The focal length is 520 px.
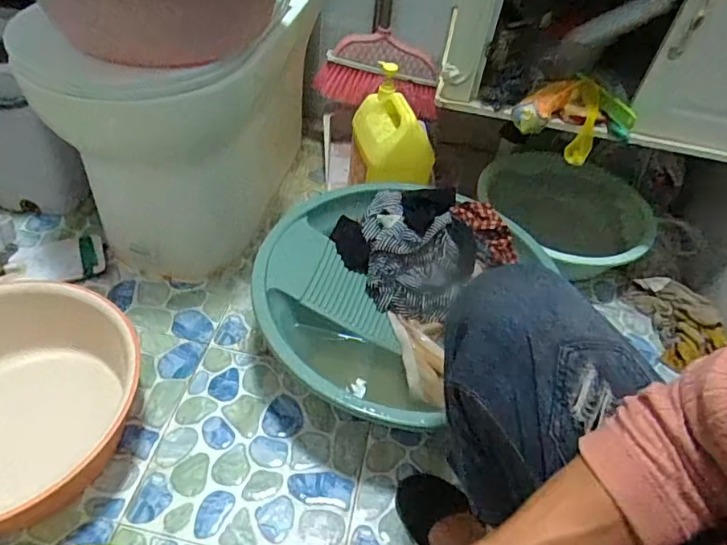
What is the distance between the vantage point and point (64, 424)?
2.508 ft

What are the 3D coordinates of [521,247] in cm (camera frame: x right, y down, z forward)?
(28.9, -4.5, 95.5)

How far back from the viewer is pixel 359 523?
72.9cm

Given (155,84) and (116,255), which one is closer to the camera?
(155,84)

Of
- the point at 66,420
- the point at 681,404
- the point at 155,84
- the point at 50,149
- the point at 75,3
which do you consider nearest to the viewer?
the point at 681,404

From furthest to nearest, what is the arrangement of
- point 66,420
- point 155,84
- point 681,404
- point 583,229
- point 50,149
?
point 583,229 > point 50,149 > point 155,84 > point 66,420 > point 681,404

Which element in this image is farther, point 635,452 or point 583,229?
point 583,229

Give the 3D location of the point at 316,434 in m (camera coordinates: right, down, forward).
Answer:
(-0.073, 0.251, 0.806)

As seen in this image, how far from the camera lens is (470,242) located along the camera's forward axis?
91.8cm

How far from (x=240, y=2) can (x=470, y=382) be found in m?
0.567

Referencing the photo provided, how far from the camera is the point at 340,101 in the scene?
1.356 m

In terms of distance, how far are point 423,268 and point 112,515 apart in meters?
0.583

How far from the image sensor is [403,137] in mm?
1023

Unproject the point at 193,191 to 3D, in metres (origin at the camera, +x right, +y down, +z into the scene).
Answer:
(-0.358, -0.170, 1.084)

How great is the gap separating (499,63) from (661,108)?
27.6cm

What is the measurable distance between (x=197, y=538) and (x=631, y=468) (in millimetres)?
567

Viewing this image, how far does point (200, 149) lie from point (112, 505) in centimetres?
63.6

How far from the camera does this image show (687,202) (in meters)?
1.228

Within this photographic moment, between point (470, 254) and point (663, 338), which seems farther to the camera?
point (663, 338)

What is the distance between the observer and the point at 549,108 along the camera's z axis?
85.9cm

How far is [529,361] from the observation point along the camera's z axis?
430mm

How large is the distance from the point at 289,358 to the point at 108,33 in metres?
0.537

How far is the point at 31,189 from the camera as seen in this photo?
42.01 inches
